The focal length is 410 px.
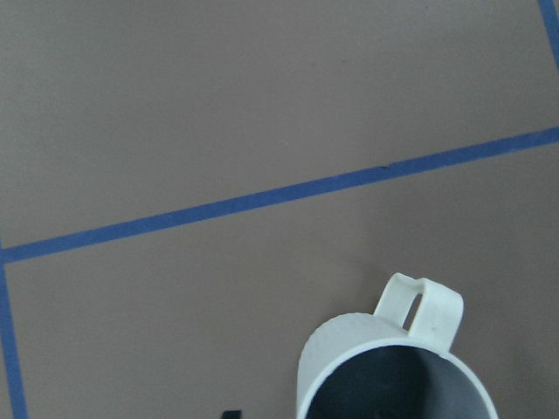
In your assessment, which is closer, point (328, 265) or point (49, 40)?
point (328, 265)

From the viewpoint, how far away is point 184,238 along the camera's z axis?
0.268 m

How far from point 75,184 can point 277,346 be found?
0.566 feet

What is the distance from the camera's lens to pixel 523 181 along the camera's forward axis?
0.867 feet

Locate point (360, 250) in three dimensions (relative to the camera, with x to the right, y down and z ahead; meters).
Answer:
(0.052, 0.025, 0.264)

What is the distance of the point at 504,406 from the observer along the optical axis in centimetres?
25.2

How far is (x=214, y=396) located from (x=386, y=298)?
0.126 m

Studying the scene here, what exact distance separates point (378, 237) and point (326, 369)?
0.374ft

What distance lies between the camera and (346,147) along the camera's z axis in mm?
270

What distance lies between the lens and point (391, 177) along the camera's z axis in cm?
26.8

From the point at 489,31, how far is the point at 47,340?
36.0 centimetres

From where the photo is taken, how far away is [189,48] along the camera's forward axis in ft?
0.921

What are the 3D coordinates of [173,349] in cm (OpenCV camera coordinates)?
(-6.9, 8.9, 26.2)

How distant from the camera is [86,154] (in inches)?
10.86

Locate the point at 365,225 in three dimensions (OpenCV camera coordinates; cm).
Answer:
(5.6, 0.9, 26.5)

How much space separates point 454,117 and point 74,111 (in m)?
0.257

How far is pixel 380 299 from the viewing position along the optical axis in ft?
0.847

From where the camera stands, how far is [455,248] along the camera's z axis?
0.262 metres

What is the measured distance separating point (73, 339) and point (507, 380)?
278mm

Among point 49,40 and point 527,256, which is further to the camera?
point 49,40
